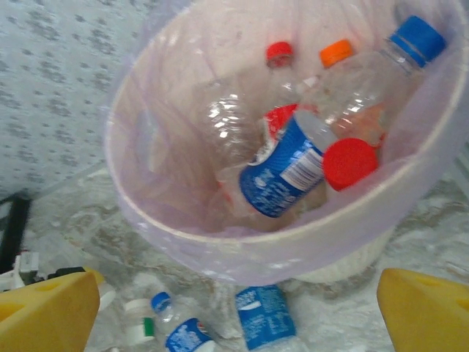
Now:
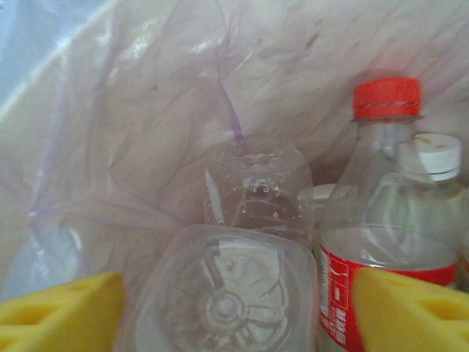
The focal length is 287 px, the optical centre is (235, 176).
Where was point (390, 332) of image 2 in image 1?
on the gripper
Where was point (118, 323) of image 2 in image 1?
on the gripper
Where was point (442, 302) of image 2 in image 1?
on the gripper
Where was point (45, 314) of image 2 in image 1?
on the gripper
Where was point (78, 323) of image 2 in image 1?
on the gripper
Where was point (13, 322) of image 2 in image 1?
on the gripper
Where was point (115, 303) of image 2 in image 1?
on the gripper
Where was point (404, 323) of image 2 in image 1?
on the gripper
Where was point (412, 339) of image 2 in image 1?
on the gripper
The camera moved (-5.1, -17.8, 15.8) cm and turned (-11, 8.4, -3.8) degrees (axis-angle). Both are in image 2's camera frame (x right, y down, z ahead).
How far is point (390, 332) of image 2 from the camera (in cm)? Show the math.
In image 1: it moves with the camera, so can't triangulate
Depth ≈ 7.3 cm
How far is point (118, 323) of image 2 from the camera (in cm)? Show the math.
In image 1: it moves with the camera, so can't triangulate
Depth ≈ 9.1 cm
